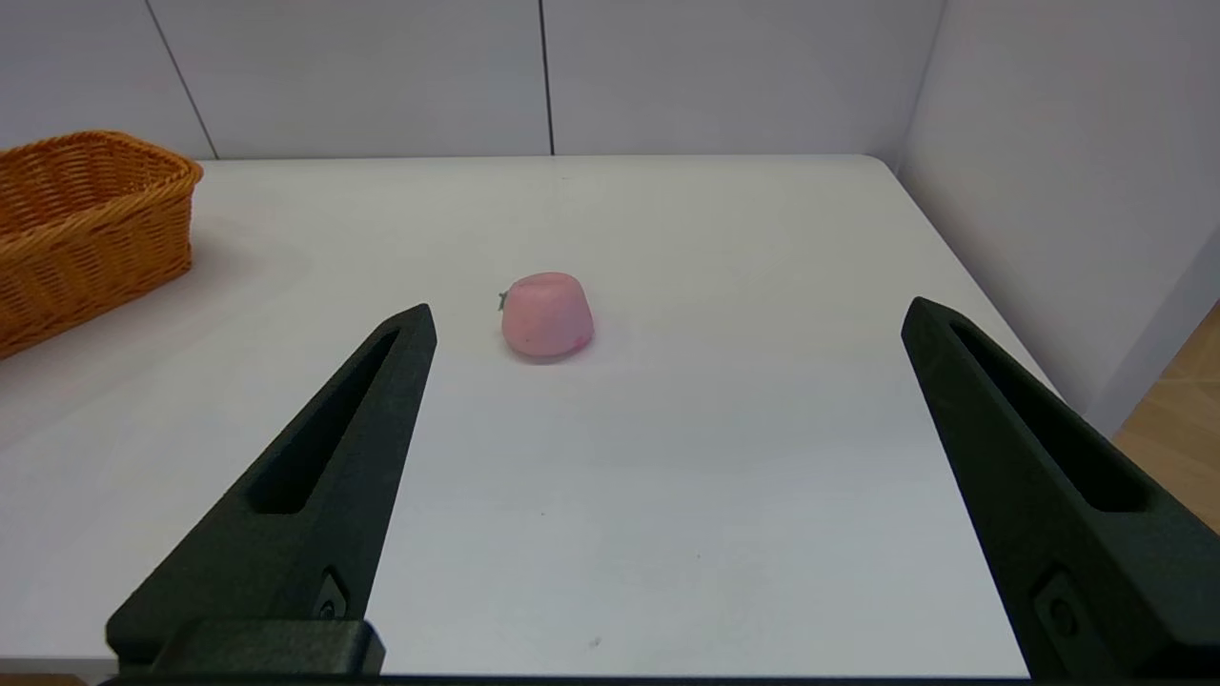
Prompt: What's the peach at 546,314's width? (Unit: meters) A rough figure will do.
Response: 0.06 meters.

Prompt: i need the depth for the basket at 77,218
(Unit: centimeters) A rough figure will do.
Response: 46 centimeters.

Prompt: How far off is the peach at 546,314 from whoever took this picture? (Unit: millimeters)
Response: 426 millimeters.

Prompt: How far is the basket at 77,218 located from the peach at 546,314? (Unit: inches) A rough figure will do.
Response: 15 inches.

